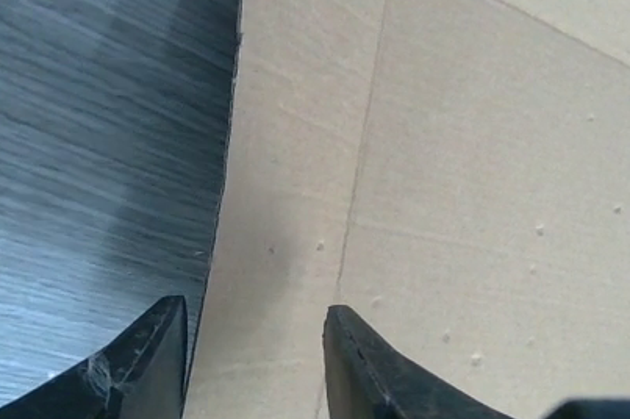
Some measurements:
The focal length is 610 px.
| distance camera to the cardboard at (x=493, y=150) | 8.5 inches |
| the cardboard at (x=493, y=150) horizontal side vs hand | Right |
